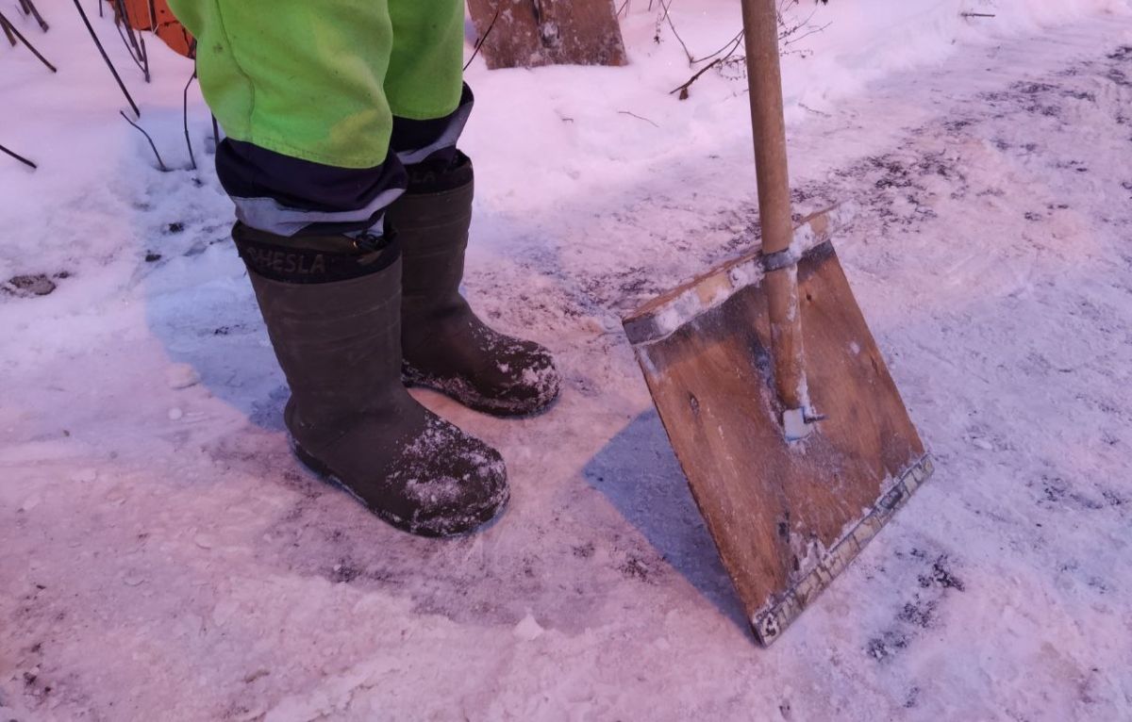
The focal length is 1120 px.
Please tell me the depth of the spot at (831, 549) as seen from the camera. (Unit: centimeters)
Approx. 107.3cm.
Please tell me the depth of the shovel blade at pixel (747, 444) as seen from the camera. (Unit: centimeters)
Approx. 106.4cm.
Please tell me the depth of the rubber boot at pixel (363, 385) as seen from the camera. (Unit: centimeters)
Approx. 114.9cm.
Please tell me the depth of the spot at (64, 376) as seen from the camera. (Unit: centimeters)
Approx. 137.1cm.
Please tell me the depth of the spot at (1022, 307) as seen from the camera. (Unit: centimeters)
Approx. 150.5cm.
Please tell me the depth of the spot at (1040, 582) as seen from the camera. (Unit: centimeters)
Approx. 106.6cm.
